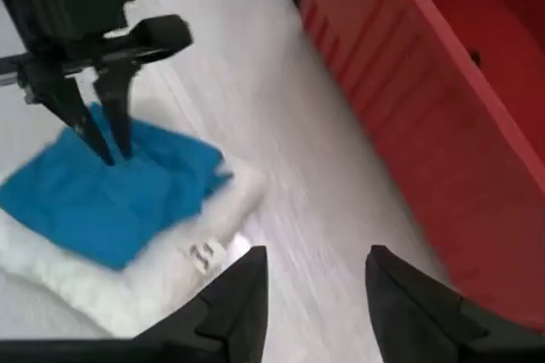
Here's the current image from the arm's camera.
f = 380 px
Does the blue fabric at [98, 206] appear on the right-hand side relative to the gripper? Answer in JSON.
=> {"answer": false}
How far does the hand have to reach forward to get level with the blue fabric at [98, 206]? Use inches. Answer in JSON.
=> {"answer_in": 10.6}
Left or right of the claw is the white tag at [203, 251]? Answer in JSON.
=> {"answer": "left"}
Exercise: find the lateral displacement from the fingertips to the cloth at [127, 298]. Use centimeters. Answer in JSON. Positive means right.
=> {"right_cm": -17.7}
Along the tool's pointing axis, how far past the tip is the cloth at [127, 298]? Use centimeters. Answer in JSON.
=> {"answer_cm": 25.1}
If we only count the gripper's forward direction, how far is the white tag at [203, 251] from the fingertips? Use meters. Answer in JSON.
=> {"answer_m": 0.301}
